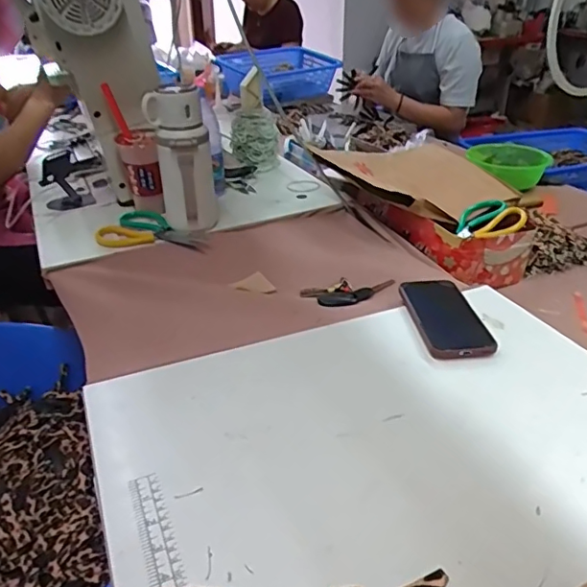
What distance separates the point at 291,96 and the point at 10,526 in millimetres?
1804

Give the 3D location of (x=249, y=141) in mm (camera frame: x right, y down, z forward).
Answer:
(-88, -306, 1110)

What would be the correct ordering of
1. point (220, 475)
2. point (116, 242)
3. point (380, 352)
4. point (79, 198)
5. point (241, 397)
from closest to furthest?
point (220, 475) < point (241, 397) < point (380, 352) < point (116, 242) < point (79, 198)

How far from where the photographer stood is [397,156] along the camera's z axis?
1131 millimetres

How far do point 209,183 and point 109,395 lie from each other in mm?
415

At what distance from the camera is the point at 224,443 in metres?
0.498

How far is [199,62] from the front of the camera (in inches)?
101.20

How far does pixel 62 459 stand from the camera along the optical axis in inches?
32.03

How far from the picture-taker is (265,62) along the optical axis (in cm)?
211.1

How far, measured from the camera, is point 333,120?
1893 millimetres

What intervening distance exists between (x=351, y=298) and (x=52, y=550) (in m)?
0.519

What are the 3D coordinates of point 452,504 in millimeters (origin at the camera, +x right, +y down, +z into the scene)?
(135, 179, 467)

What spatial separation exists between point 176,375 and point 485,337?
1.163 feet

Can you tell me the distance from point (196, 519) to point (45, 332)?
2.032ft

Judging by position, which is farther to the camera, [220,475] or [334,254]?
[334,254]

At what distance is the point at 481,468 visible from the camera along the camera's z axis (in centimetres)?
50.1

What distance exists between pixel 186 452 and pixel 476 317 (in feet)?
1.243

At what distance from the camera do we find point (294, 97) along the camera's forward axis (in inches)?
84.78

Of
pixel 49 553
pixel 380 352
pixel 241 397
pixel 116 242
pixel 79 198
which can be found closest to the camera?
pixel 241 397

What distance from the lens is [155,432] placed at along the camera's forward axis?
510 millimetres

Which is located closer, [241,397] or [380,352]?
[241,397]

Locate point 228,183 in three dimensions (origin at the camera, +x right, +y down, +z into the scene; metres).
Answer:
(-0.124, -0.210, 1.053)
